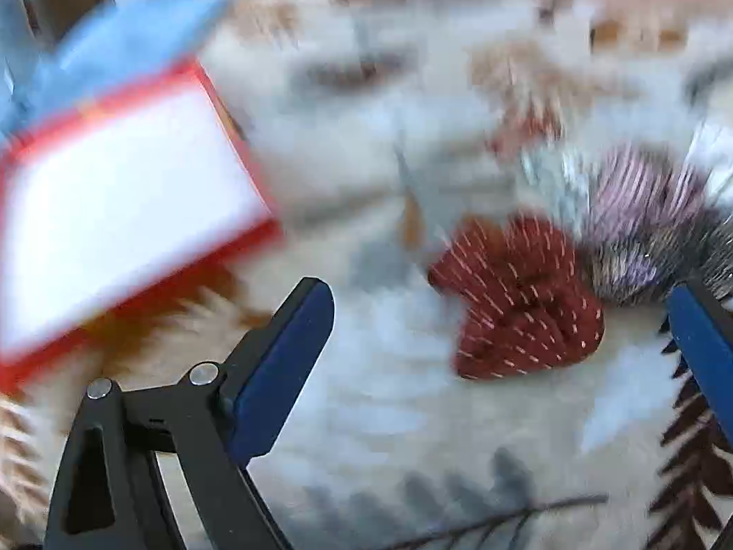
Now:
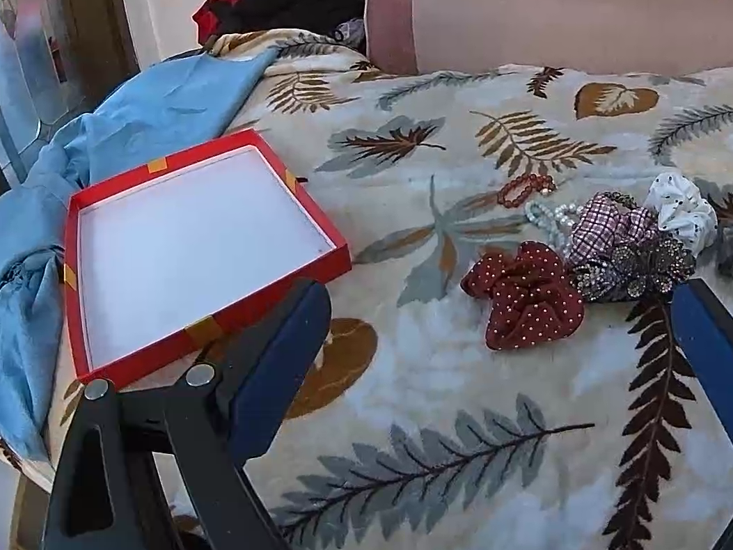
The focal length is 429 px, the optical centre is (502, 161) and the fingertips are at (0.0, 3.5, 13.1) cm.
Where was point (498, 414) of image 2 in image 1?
[467, 478]
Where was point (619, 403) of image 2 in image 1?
[646, 464]
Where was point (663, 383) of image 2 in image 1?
[707, 432]
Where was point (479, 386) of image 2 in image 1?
[442, 431]
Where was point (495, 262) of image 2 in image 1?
[475, 246]
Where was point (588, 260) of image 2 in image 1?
[611, 243]
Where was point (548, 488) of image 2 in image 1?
out of view
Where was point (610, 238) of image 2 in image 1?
[641, 212]
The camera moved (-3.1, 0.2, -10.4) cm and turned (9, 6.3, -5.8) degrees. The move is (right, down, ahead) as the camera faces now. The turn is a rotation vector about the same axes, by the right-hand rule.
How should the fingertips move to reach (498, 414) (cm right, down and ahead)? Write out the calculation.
In image 1: (467, 478)
Lens distortion: too large to triangulate
Depth ≈ 22.5 cm
Right of the camera ≈ -0.2 cm
Down from the camera ≈ 15.2 cm
From the fingertips = (right, down, depth) - fingertips = (-0.2, 15.2, 22.5) - (0.0, 3.5, 13.1) = (-0.2, 11.7, 9.4) cm
Is that point where the fingertips would close? no
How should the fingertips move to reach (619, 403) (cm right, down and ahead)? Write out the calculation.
In image 1: (646, 464)
Lens distortion: too large to triangulate
Depth ≈ 24.1 cm
Right of the camera ≈ 7.6 cm
Down from the camera ≈ 15.8 cm
From the fingertips = (right, down, depth) - fingertips = (7.6, 15.8, 24.1) - (0.0, 3.5, 13.1) = (7.6, 12.3, 11.0) cm
Is that point where the fingertips would close? no
